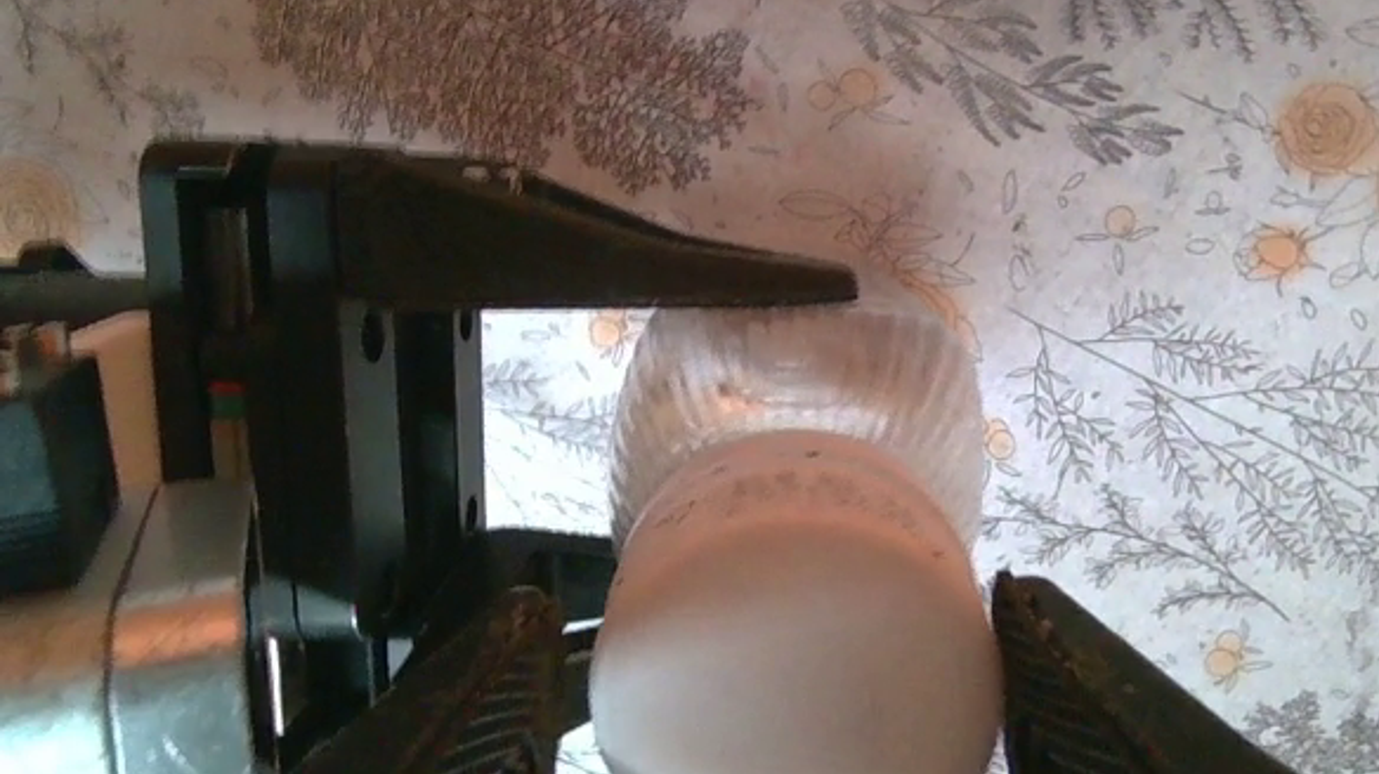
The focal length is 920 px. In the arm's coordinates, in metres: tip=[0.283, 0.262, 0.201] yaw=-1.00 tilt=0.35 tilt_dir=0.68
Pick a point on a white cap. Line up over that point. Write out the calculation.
White cap: pixel (792, 654)
Spot straight below the gripper: (778, 627)
Offset right in the picture: about 0.002 m
Offset up in the picture: about 0.003 m
Picture right, in the arm's axes = (cos(yaw), sin(yaw)) = (cos(-1.00), sin(-1.00)) = (0.540, -0.841)
Picture up, in the arm's axes = (-sin(yaw), cos(yaw)) = (0.841, 0.540)
Move = offset right * picture right + offset up * picture up = 0.002 * (0.540, -0.841) + 0.003 * (0.841, 0.540) = (0.004, 0.000) m
Goal = tip + move = (0.283, 0.262) + (0.004, 0.000) = (0.287, 0.262) m
Distance to move = sqrt(0.004^2 + 0.000^2) = 0.004 m
Lined up to begin with (within 0.02 m)? 0.004 < 0.02, so yes
